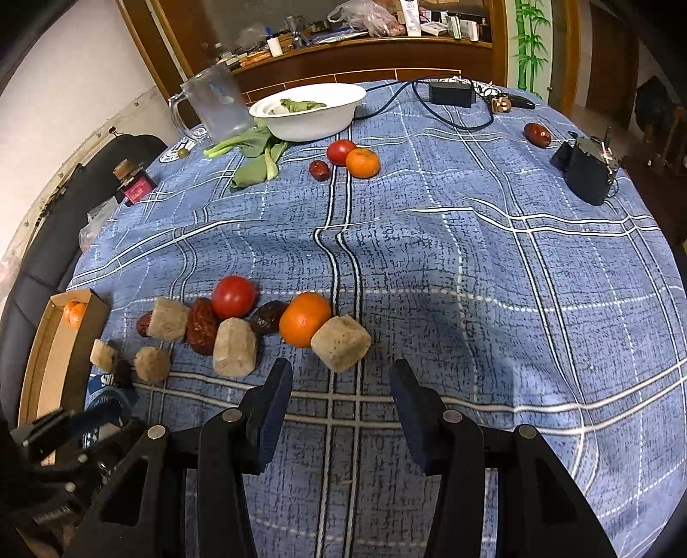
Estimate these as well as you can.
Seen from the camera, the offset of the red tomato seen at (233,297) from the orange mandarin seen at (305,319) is 2.1 inches left, 0.5 inches up and 1.0 inches forward.
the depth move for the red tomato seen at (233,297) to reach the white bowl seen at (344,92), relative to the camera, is farther
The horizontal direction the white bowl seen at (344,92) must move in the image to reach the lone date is right.
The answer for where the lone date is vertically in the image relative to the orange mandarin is up.
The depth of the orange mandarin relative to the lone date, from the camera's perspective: closer.
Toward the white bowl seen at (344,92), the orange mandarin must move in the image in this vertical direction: up.
